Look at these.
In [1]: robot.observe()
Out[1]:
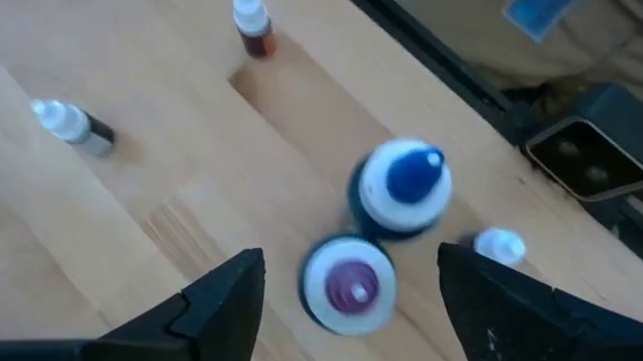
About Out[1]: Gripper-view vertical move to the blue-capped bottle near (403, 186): up
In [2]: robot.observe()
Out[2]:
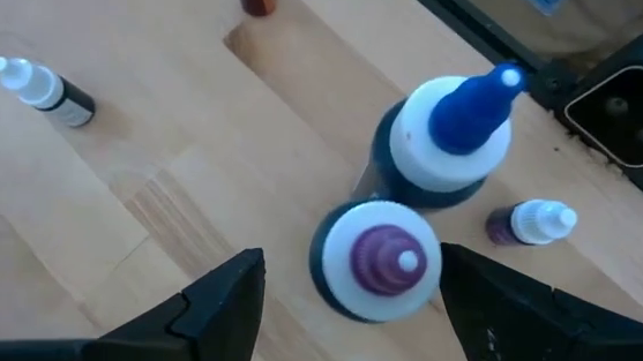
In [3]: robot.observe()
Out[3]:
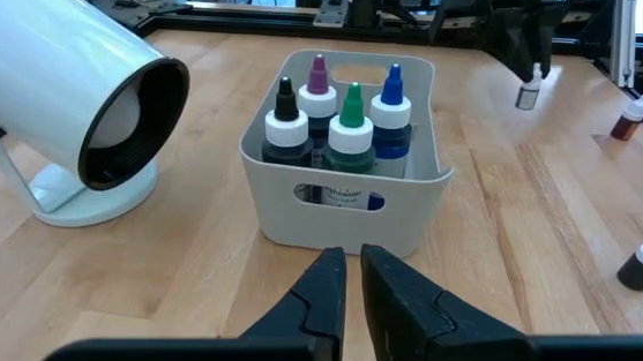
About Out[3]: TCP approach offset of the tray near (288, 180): 11.5 cm
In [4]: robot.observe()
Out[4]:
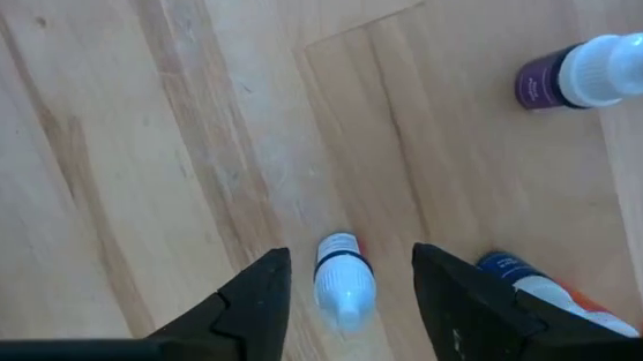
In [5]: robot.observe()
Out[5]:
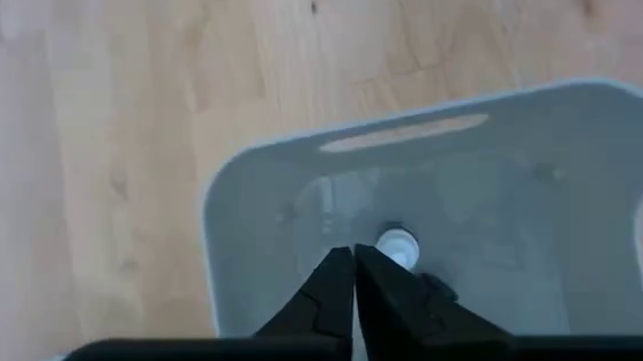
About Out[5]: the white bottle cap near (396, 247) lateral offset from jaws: right 2.5 cm
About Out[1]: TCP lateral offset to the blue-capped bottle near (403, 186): right 1.2 cm
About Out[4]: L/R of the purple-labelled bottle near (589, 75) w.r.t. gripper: right
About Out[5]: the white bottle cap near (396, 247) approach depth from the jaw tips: 4.7 cm
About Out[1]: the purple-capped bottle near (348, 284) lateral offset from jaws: left 0.2 cm
